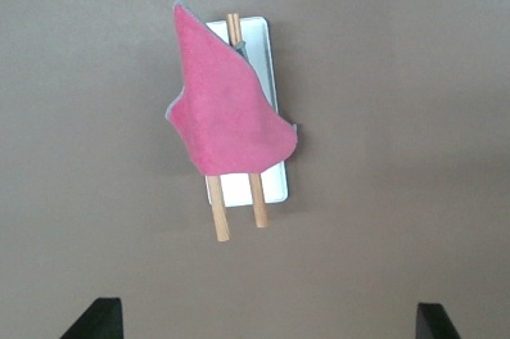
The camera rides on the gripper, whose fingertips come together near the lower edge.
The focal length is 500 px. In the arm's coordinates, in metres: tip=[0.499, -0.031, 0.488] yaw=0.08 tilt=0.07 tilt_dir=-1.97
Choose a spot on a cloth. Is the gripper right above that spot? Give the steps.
Cloth: pixel (225, 121)
Where the gripper would land: (307, 132)
Gap right in the image ≈ -0.082 m
Gap up in the image ≈ 0.031 m
Image right, in the arm's axes = (cos(yaw), sin(yaw)) = (cos(0.08), sin(0.08)) = (0.997, 0.080)
Image up, in the arm's axes = (-sin(yaw), cos(yaw)) = (-0.080, 0.997)
Move = gap right × image right + gap up × image up = -0.082 × (0.997, 0.080) + 0.031 × (-0.080, 0.997) = (-0.084, 0.024) m
Target = tip + move = (0.499, -0.031) + (-0.084, 0.024) = (0.415, -0.007) m
Distance to move = √((-0.084)² + 0.024²) = 0.087 m
Lined up (within 0.02 m)? 0.087 ≥ 0.02, so no
